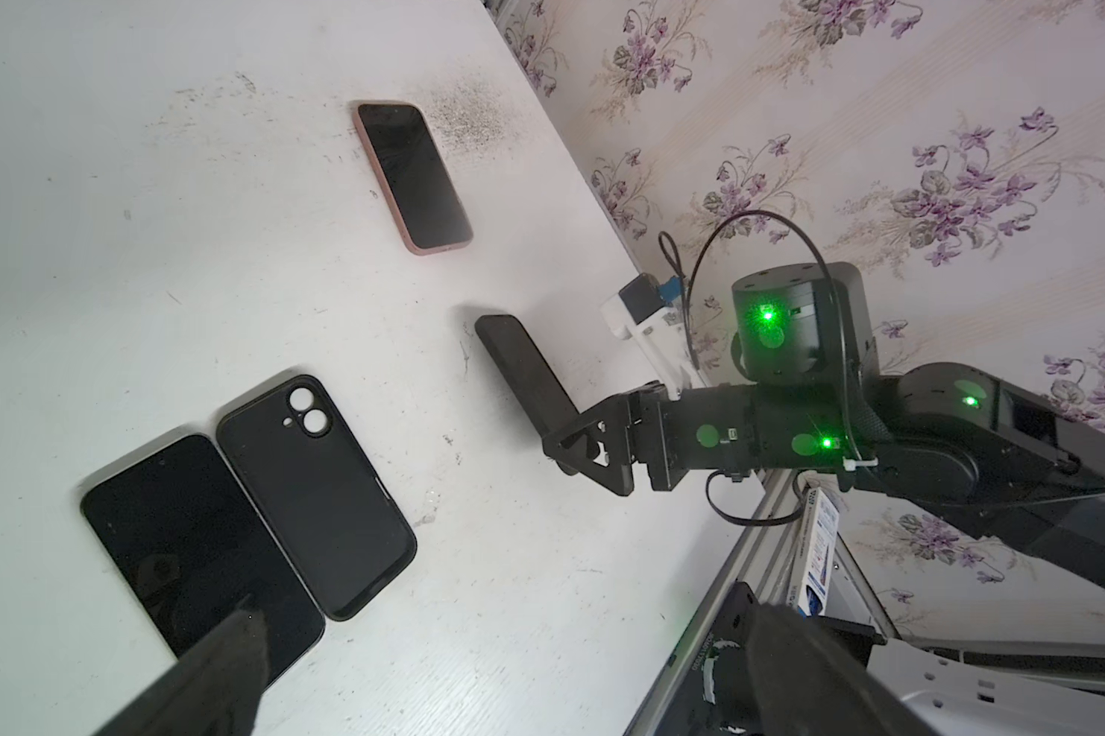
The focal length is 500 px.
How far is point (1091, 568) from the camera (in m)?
0.248
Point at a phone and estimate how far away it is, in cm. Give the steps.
Location: (420, 197)
Endpoints: (381, 103), (443, 249)
Size in pixels = √((443 − 381)² + (249 − 103)²) = 159 px
True size ≈ 15.2 cm
Depth = focal length × true size / size in pixels = 500 × 15.2 / 159 = 47.8 cm
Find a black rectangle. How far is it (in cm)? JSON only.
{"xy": [171, 516], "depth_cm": 29.7}
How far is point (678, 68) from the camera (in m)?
0.615
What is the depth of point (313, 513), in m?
0.342
